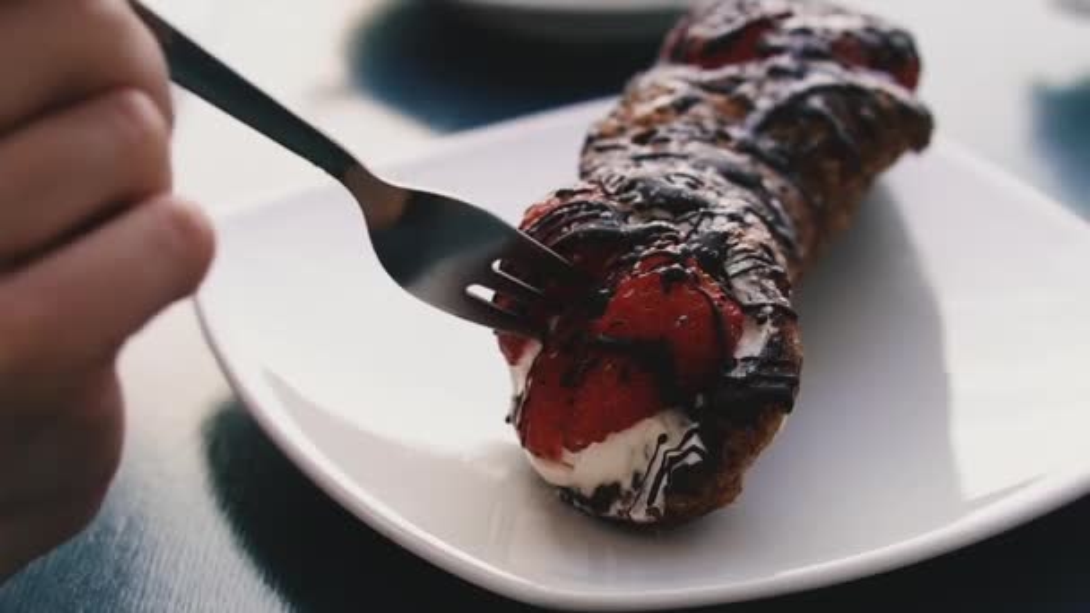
The sliced strawberry at (674,318) is approximately 2.2 centimeters in width.
The fork tine at (495,316) is approximately 0.4 centimeters in width.
Along the camera's viewing axis, the fork tine at (495,316) is 40.0 centimeters out.
The depth at the sliced strawberry at (674,318) is 38.2 centimeters.
